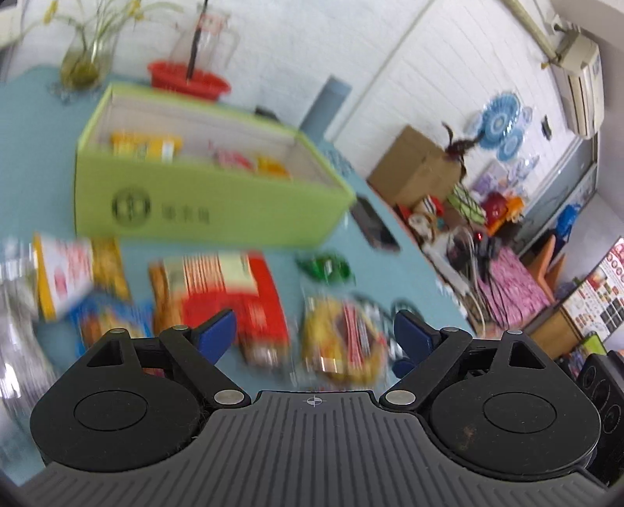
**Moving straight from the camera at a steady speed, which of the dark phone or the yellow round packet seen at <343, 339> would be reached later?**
the dark phone

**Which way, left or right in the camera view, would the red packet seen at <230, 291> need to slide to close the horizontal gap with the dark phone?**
right

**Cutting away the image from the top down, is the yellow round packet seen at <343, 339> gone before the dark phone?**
no

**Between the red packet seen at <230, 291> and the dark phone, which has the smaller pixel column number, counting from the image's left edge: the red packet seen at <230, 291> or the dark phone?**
the red packet

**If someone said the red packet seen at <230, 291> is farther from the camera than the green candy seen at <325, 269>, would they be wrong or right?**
wrong

